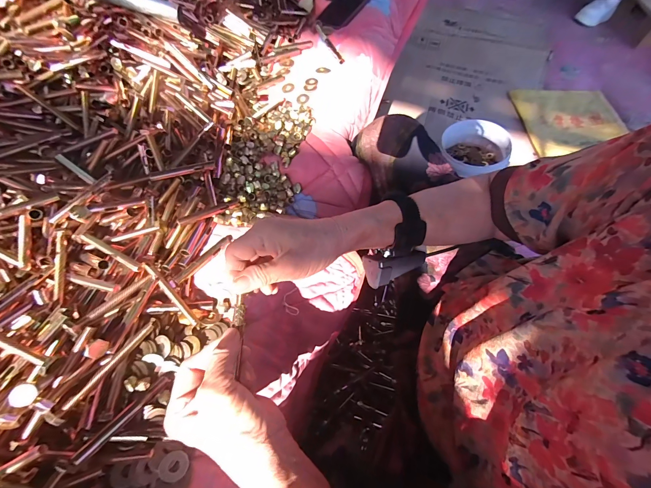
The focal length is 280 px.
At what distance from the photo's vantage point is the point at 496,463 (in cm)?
23.8

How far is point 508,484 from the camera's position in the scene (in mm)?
220

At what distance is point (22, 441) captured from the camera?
0.777 ft

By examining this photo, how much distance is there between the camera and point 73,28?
16.69 inches

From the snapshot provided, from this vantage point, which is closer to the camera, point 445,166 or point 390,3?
point 445,166

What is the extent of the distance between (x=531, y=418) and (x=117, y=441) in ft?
1.174

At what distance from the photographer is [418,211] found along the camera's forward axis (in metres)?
0.296

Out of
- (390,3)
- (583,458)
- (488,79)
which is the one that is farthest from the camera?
(488,79)

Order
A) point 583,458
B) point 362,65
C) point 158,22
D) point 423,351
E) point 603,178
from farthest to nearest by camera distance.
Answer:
point 362,65, point 158,22, point 423,351, point 603,178, point 583,458

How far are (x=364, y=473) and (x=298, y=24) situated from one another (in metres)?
0.813

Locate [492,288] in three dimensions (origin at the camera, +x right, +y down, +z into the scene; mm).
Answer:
(173, 46, 287)

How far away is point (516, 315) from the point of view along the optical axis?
259 millimetres

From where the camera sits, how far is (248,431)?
0.651ft

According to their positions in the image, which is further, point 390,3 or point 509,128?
point 509,128

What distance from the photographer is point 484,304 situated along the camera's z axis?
29.4cm

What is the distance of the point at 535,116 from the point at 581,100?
254mm

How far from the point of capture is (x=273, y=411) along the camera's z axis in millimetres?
235

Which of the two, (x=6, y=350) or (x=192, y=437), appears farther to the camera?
(x=6, y=350)

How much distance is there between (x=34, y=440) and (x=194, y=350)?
13.8 cm

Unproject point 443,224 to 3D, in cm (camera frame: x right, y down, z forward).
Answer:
(13.1, -2.2, 30.7)

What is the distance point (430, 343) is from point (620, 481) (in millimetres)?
222

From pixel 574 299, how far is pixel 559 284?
0.017m

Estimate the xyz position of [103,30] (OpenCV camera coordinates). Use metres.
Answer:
(-0.350, -0.336, 0.437)
